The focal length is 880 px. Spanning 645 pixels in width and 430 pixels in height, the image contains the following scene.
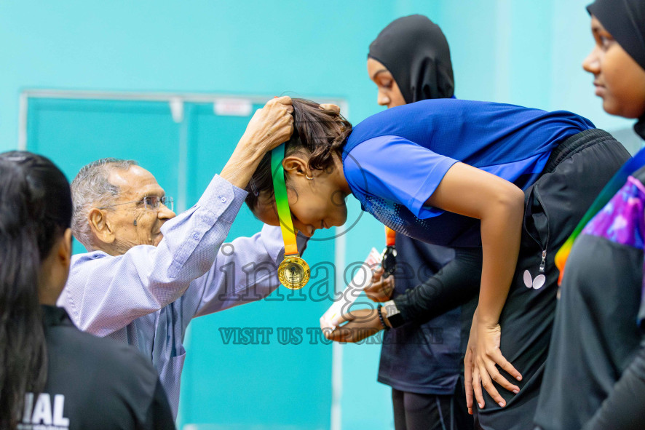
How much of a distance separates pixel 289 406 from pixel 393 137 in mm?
3829

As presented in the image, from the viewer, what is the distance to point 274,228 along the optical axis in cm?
217

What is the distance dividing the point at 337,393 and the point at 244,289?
3357 millimetres

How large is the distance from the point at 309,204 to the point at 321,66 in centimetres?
352

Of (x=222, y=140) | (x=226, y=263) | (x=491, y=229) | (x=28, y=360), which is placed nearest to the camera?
(x=28, y=360)

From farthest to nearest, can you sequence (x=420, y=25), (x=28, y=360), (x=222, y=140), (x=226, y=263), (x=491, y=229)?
(x=222, y=140) > (x=420, y=25) > (x=226, y=263) > (x=491, y=229) > (x=28, y=360)

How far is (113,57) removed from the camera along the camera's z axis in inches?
210

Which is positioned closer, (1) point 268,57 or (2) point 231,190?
(2) point 231,190

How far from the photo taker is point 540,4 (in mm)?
3775

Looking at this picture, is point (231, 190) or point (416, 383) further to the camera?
point (416, 383)

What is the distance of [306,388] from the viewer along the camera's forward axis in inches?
211

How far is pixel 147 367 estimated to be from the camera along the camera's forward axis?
1.19 metres

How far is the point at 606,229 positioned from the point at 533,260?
54cm

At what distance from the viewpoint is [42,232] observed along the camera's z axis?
47.0 inches

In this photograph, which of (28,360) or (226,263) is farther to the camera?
(226,263)

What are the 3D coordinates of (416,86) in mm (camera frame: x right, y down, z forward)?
(281, -384, 2642)

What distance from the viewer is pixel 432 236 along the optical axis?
1905 mm

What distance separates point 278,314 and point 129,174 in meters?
3.18

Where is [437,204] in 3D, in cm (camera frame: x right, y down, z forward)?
(22, -2, 169)

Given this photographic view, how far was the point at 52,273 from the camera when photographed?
123 cm

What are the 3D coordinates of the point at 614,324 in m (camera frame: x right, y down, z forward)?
(0.41, 0.15, 1.21)

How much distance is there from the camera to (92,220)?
2.10m

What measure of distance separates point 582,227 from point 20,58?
15.3 ft
